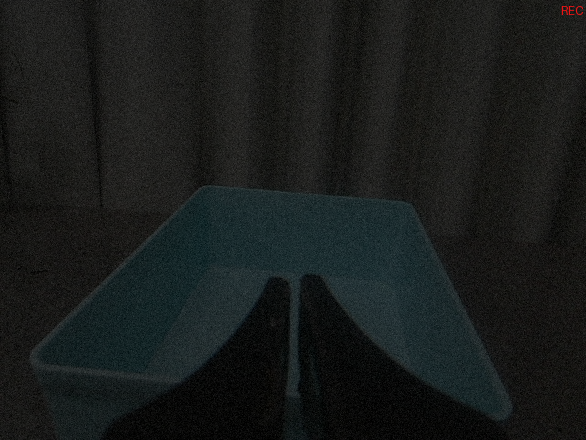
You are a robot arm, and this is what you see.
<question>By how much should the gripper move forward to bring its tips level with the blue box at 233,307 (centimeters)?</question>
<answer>Roughly 29.5 centimetres.</answer>
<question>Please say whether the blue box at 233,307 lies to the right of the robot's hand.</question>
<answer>No.</answer>
